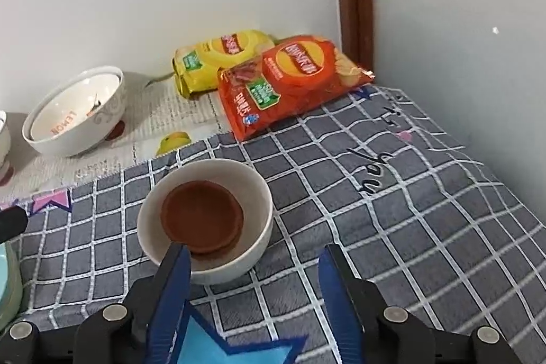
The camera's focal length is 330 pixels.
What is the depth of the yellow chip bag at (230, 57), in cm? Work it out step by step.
Real span ≈ 16.7 cm
Edge pixels: (174, 75), (274, 44)
Apparent span = √((274 - 174)² + (75 - 44)²) = 105 px
Depth = focal length × real span / apparent span = 330 × 16.7 / 105 = 52.5 cm
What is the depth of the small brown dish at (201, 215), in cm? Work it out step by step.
Real span ≈ 7.7 cm
Edge pixels: (168, 193), (237, 241)
Apparent span = √((237 - 168)² + (241 - 193)²) = 84 px
Depth = focal length × real span / apparent span = 330 × 7.7 / 84 = 30.2 cm
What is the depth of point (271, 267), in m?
0.285
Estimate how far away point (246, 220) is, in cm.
29.1
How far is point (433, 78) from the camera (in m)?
0.468
